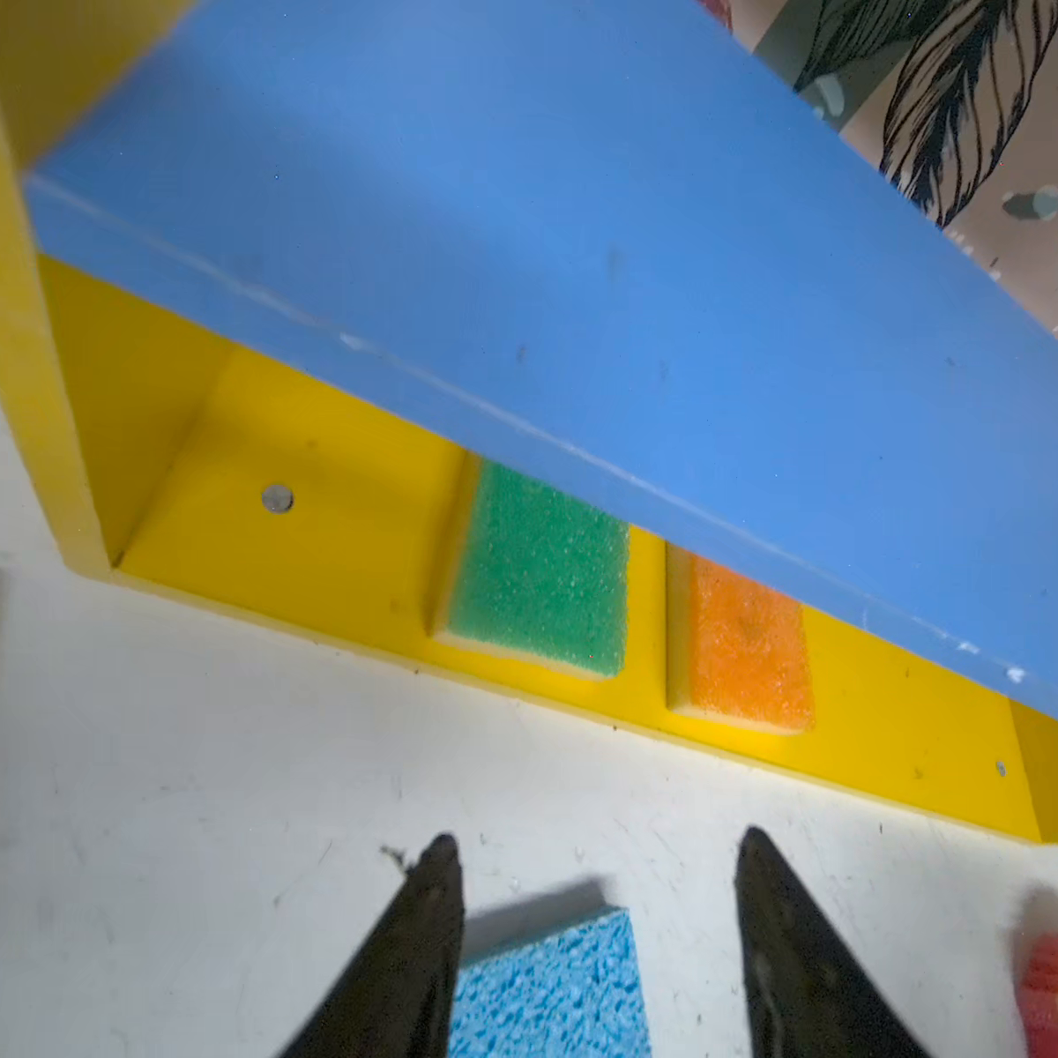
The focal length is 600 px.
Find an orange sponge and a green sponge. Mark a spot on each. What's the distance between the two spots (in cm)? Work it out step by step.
Orange sponge: pixel (738, 646), depth ≈ 25.9 cm
Green sponge: pixel (537, 571), depth ≈ 22.0 cm
Gap across the image ≈ 9.0 cm
Depth gap = 25.9 - 22.0 = 3.9 cm
Distance = √(gap across the image² + depth gap²) = √(9.0² + 3.9²) = 9.8 cm
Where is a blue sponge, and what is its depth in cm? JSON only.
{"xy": [550, 990], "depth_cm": 18.5}
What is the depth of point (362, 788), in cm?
19.2
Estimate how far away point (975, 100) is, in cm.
40.5
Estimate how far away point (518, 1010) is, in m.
0.18
